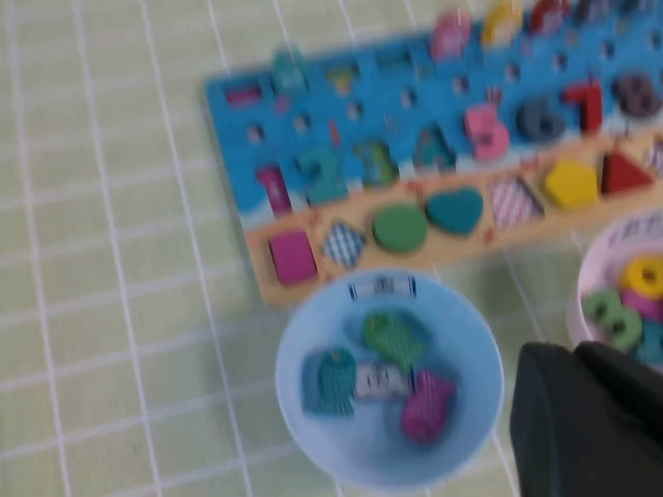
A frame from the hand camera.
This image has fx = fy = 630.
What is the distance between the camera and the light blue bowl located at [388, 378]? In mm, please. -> 366 mm
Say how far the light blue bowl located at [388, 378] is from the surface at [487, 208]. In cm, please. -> 13.3 cm
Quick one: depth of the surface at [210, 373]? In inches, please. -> 14.6 in
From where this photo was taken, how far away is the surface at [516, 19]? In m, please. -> 0.466 m
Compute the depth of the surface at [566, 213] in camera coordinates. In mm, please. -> 414 mm
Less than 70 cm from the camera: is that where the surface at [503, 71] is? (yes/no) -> Yes
